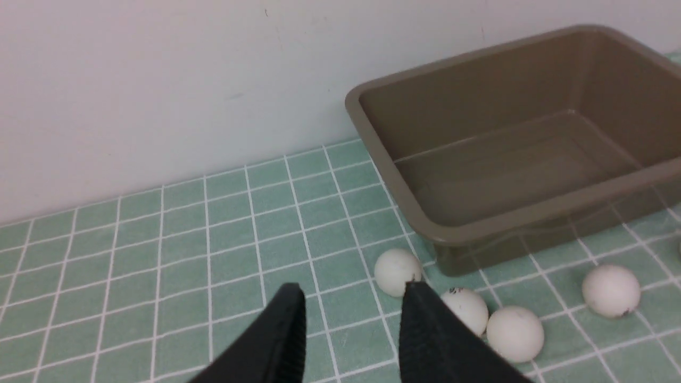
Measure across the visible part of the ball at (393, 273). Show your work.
True size ≈ 3.9 cm
Edge pixels: (378, 286), (414, 255)
Size in pixels = √((414 - 378)² + (286 - 255)²) = 48 px
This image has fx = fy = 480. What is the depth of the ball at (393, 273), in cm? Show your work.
Distance = focal length × true size / size in pixels = 480 × 3.9 / 48 = 39.0 cm
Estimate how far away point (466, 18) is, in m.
0.526
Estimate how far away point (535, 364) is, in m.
0.362
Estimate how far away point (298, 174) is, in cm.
54.6
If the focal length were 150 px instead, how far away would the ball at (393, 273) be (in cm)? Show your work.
Distance = focal length × true size / size in pixels = 150 × 3.9 / 48 = 12.2 cm
